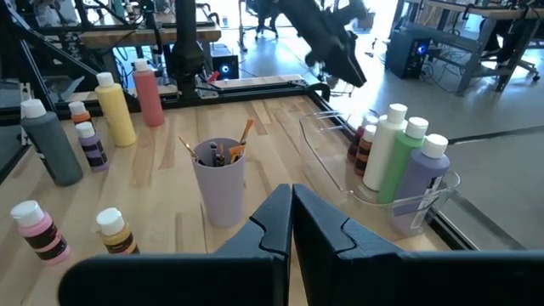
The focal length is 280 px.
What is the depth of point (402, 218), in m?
0.420
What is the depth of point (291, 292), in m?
0.357
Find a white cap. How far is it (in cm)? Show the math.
Location: (27, 212)
Edge pixels: (20, 203), (34, 224)
Apparent span = sqrt((34 - 20)**2 + (224 - 203)**2) = 25 px
Physical span ~ 3.1 cm
Distance = focal length * physical span / apparent span = 280 * 3.1 / 25 = 34.7 cm
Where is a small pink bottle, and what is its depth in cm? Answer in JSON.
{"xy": [38, 230], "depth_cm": 35.2}
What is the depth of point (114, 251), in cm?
34.7
